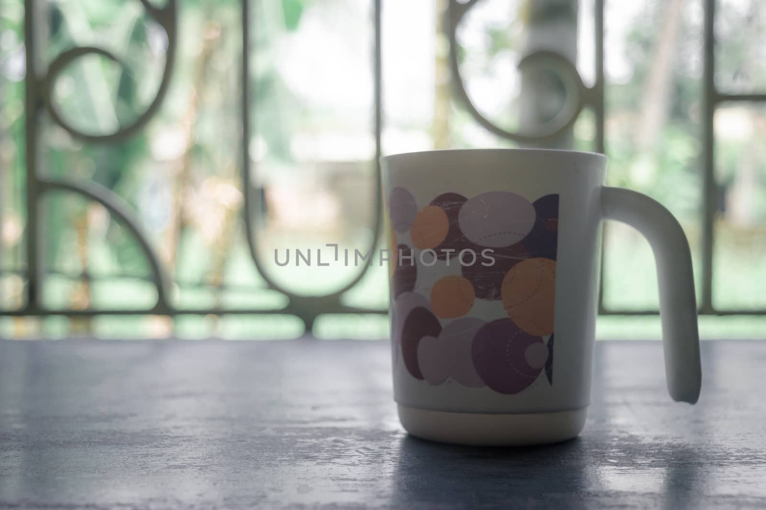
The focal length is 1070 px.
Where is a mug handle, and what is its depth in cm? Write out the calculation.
Location: (669, 284)
Edges: (636, 192), (696, 399)
Apparent size = √((696 − 636)² + (399 − 192)²) = 216 px
Physical size ≈ 7.8 cm
Depth = focal length × physical size / apparent size = 1070 × 7.8 / 216 = 38.6 cm
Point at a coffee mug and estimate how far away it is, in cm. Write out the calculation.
Location: (515, 291)
Edges: (494, 443), (533, 149)
Apparent size = √((533 − 494)² + (443 − 149)²) = 297 px
Physical size ≈ 10.7 cm
Depth = focal length × physical size / apparent size = 1070 × 10.7 / 297 = 38.5 cm
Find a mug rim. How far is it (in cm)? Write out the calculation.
Location: (496, 152)
Edges: (380, 158), (605, 155)
Apparent size = √((605 − 380)² + (158 − 155)²) = 225 px
Physical size ≈ 8.1 cm
Depth = focal length × physical size / apparent size = 1070 × 8.1 / 225 = 38.5 cm
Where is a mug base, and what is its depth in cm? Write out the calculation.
Location: (492, 426)
Edges: (402, 425), (581, 428)
Apparent size = √((581 − 402)² + (428 − 425)²) = 179 px
Physical size ≈ 6.5 cm
Depth = focal length × physical size / apparent size = 1070 × 6.5 / 179 = 38.9 cm
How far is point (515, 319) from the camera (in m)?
0.38
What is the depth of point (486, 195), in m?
0.38
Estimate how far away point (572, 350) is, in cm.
38.9
